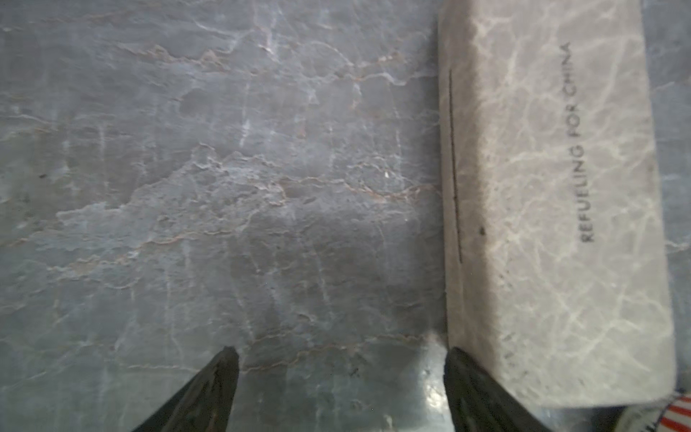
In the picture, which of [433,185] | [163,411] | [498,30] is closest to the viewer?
[163,411]

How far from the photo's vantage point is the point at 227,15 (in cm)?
11.6

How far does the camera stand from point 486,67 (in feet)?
0.28

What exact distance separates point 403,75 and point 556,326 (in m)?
0.11

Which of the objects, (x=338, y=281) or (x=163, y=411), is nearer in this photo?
(x=163, y=411)

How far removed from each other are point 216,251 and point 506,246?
0.11 metres

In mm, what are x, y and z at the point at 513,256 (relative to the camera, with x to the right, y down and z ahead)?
(56, 12, 80)

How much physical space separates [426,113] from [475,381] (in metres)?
0.10

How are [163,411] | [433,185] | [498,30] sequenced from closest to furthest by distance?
[163,411] < [498,30] < [433,185]

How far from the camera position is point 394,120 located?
0.12 metres

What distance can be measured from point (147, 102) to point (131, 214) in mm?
48

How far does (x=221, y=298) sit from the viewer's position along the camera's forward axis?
0.344 feet

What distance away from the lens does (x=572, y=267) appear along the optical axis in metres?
0.08

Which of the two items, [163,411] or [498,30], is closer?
[163,411]

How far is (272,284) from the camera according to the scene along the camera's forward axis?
0.11 meters

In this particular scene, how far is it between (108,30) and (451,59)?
6.15 inches

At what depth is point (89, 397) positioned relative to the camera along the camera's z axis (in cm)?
9.9

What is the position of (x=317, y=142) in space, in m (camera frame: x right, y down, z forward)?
(-0.012, -0.033, 0.113)

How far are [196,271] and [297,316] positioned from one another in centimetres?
4.8

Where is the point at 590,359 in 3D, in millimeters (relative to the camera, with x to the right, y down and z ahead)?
(80, 42, 78)

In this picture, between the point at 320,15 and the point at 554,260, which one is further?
the point at 320,15

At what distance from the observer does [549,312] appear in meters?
0.08

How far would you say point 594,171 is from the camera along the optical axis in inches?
3.26
